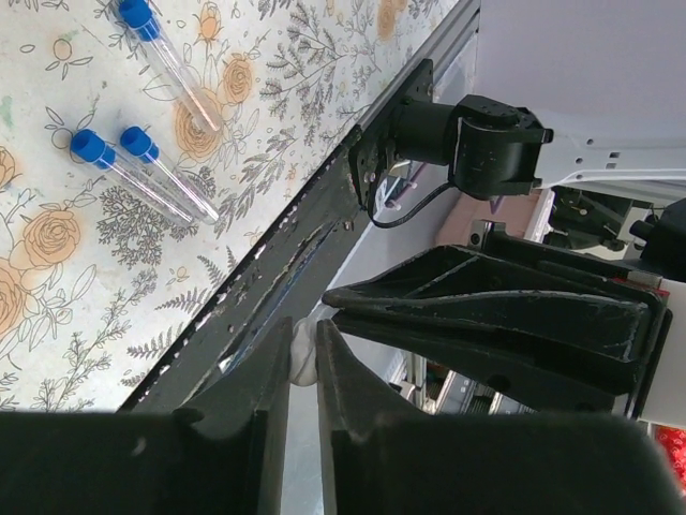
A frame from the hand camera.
The estimated depth of the spot at pixel <79, 106> from the camera is 0.20 m.
The 3D distance between the spot at pixel <451, 126> and the spot at pixel <104, 191> comes to 0.35 m.
The 3D distance between the spot at pixel <384, 151> and the spot at pixel <79, 106> comes to 0.33 m.
In the depth comparison of the spot at pixel <384, 151> and the spot at pixel <366, 302>, the closer one is the spot at pixel <366, 302>.
The spot at pixel <451, 126> has a depth from the camera of 0.47 m.
The segment joining the spot at pixel <366, 302> and the spot at pixel <103, 39> has a length of 0.17 m.
